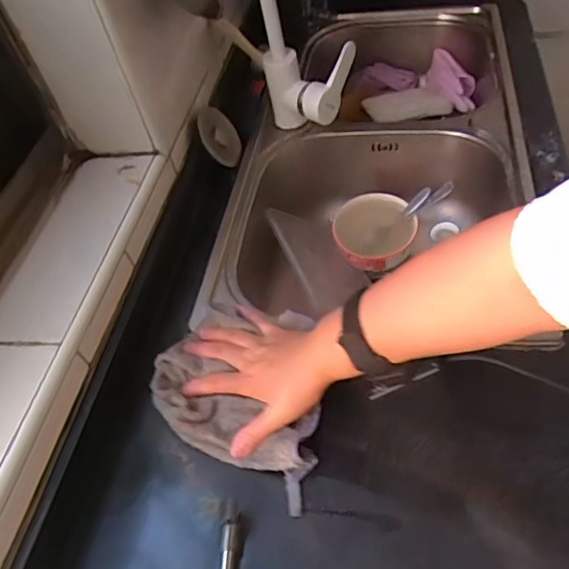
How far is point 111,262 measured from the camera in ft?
1.953

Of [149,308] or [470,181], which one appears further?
[470,181]

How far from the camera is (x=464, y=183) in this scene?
0.886 meters

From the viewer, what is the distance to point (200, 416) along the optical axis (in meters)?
0.520

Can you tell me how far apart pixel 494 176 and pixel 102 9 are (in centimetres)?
60.7

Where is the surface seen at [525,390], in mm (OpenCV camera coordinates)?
(224, 98, 488)

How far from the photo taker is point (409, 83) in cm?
116.1

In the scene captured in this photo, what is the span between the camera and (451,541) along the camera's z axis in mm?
432

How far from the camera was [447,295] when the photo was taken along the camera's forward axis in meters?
0.376

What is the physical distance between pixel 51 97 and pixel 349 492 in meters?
0.548

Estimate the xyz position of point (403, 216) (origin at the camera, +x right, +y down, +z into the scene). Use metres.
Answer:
(0.196, -0.110, 0.879)

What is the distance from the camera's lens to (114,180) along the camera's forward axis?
70.2 centimetres

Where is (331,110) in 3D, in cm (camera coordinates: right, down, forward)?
(7.4, -26.3, 83.0)

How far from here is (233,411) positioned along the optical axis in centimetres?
52.8

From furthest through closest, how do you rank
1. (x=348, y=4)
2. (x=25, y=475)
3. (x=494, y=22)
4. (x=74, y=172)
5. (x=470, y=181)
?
(x=348, y=4) → (x=494, y=22) → (x=470, y=181) → (x=74, y=172) → (x=25, y=475)

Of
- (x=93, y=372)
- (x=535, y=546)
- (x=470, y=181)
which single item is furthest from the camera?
(x=470, y=181)

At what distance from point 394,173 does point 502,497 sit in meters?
0.587

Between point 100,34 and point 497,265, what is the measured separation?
488 mm

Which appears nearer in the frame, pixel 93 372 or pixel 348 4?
pixel 93 372

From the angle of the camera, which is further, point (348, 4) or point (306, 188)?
point (348, 4)

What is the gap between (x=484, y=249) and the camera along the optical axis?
360mm

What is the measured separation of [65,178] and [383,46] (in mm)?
768

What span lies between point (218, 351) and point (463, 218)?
0.516 m
